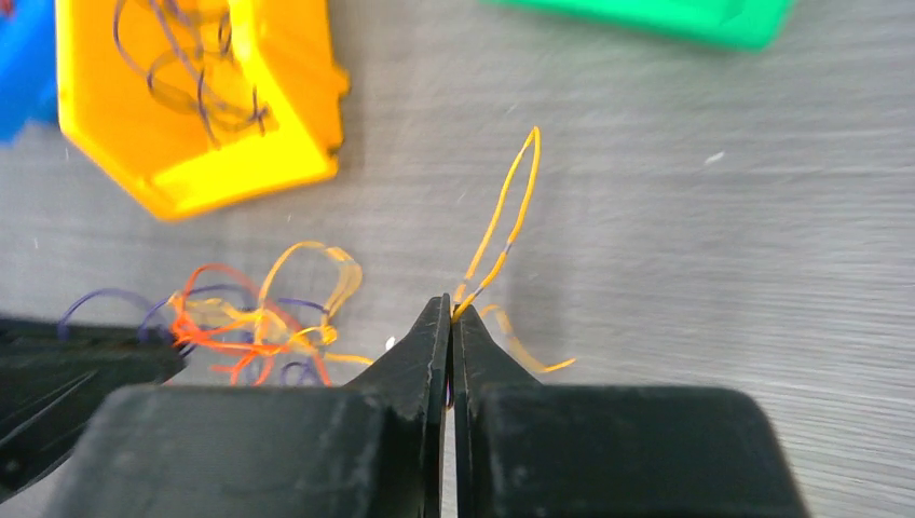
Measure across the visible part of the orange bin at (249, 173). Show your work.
Actual size ≈ 13.8 cm
Edge pixels: (58, 110), (340, 110)
Size in the image = 340 - 58 = 282 px
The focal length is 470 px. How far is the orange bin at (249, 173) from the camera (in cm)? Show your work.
Distance = focal length · actual size / size in the image = 470 · 13.8 / 282 = 23.0 cm
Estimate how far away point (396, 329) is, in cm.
24.1
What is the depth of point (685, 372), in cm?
19.3
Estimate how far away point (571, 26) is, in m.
0.22
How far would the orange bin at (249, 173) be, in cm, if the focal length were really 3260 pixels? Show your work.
Distance = focal length · actual size / size in the image = 3260 · 13.8 / 282 = 159.5 cm
